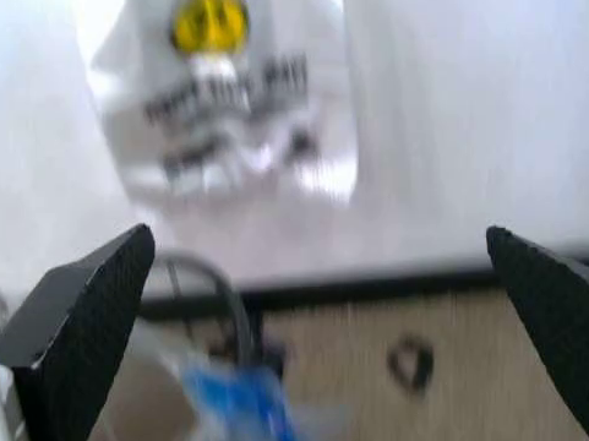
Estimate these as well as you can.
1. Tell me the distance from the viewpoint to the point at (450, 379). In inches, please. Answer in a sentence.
From where the picture was taken, the point at (450, 379) is about 21.0 in away.
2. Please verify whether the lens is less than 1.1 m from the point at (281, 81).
yes
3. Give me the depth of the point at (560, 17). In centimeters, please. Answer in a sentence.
The camera sees the point at (560, 17) at a depth of 43.9 cm.
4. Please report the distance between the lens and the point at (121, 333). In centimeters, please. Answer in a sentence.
Looking through the camera, the point at (121, 333) is about 9.8 cm away.
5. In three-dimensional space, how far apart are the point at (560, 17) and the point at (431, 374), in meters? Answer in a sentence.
The vector from the point at (560, 17) to the point at (431, 374) has a length of 0.350 m.
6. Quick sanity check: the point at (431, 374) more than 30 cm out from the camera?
yes
